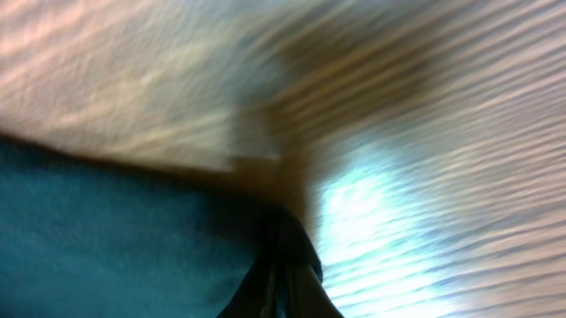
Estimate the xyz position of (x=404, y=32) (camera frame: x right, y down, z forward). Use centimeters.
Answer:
(3.7, -3.7, 8.4)

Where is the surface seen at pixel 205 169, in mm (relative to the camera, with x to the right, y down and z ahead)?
(-29, 4, 112)

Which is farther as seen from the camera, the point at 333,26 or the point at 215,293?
the point at 215,293

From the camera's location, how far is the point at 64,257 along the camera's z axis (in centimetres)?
13.9

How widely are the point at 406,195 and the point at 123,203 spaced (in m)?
0.12

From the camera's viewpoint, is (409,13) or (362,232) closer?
(409,13)

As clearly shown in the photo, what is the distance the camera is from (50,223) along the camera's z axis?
0.13 m

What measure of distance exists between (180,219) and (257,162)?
1.73 inches

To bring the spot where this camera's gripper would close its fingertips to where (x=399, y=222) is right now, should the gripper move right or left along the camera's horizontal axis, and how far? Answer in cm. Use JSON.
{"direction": "right", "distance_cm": 4.7}

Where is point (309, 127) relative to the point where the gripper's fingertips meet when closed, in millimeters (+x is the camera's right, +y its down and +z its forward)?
(10, -45, 5)

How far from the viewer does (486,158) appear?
9.7 centimetres

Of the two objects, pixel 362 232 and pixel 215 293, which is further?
pixel 215 293

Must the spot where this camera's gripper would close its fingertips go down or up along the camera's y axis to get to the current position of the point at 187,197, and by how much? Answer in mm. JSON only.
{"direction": "up", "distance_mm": 19}

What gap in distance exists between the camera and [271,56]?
0.09 m

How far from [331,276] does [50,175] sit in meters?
0.13

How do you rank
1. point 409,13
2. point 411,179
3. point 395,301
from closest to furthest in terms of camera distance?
point 409,13 → point 411,179 → point 395,301

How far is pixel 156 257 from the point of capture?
0.13 metres

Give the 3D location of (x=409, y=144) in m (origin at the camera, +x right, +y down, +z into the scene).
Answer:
(0.044, -0.005, 0.098)

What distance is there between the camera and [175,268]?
0.13 metres

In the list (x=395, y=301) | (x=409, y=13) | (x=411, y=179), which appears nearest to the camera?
(x=409, y=13)

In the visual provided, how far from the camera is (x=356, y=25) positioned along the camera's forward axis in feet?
0.28

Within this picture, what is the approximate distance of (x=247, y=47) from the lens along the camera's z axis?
9.2 centimetres

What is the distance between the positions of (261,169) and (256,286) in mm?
51

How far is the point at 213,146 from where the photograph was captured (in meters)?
0.11

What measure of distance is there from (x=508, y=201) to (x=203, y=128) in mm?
114

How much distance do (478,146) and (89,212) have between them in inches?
6.15

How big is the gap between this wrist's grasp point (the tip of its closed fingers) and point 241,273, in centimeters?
4.1
